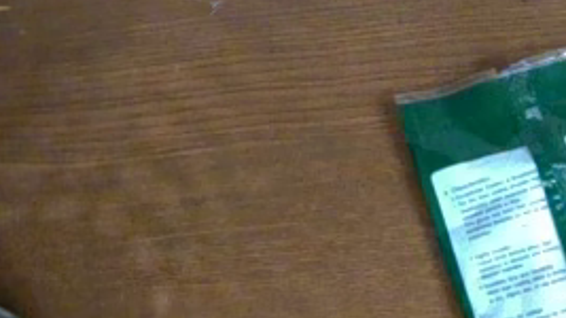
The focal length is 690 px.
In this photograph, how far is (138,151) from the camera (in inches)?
15.78

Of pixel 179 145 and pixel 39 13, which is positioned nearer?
pixel 179 145

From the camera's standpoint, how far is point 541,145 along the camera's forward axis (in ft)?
1.097

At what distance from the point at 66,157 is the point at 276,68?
12.6 cm

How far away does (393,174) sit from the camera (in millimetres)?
362

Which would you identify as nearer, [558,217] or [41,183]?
[558,217]

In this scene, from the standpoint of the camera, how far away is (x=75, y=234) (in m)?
0.397

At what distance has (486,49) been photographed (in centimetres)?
36.7

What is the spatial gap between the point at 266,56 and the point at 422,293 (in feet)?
0.516

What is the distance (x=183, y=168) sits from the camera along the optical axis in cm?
39.2

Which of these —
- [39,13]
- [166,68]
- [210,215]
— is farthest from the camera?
[39,13]

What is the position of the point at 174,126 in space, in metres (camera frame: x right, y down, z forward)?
(-0.057, -0.017, 0.400)

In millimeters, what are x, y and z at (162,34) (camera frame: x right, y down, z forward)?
(-65, -68, 416)

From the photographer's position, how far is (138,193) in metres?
0.394

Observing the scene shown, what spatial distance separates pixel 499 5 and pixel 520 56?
31mm

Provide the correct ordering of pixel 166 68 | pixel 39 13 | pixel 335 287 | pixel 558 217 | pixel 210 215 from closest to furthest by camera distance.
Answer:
pixel 558 217 → pixel 335 287 → pixel 210 215 → pixel 166 68 → pixel 39 13

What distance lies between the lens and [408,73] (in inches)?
14.75

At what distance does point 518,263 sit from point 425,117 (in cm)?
9.1

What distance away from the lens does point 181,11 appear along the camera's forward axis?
41.7 centimetres

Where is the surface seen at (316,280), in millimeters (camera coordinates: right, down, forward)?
(18, 63, 357)

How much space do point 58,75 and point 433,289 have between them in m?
0.244

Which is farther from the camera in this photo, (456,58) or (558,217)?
(456,58)

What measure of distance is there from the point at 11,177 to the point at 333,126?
0.599ft
